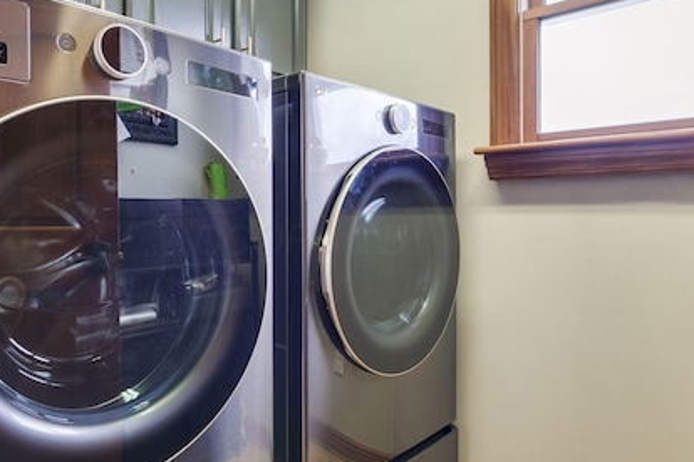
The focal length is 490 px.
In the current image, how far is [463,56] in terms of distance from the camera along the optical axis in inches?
62.9

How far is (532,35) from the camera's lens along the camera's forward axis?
1522mm

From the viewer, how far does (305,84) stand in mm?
1041

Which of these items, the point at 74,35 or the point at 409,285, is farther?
the point at 409,285

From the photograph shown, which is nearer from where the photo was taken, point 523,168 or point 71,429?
point 71,429

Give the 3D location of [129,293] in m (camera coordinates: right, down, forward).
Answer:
(-0.35, 0.10, 0.77)

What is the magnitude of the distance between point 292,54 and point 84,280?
4.14ft

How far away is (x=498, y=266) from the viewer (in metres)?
1.54

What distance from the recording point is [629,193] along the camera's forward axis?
1.33 meters

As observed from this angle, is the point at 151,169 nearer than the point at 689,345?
Yes

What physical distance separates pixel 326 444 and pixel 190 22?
1155 millimetres

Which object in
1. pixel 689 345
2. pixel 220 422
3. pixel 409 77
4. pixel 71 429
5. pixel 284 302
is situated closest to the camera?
pixel 71 429

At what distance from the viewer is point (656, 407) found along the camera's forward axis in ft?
4.27

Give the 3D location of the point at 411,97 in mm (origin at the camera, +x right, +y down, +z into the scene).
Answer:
(213, -453, 1719)

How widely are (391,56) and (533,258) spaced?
2.77ft

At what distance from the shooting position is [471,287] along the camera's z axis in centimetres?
158

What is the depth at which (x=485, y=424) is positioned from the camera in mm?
1552

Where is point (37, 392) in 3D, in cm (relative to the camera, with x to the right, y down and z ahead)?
(-45, 23, 67)

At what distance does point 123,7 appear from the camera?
1208 mm

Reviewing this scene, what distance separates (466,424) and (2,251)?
1.40 m

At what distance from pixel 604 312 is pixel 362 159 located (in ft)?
2.54

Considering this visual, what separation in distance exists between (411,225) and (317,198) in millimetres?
370

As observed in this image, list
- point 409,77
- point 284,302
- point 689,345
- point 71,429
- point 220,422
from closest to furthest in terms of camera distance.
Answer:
point 71,429 < point 220,422 < point 284,302 < point 689,345 < point 409,77
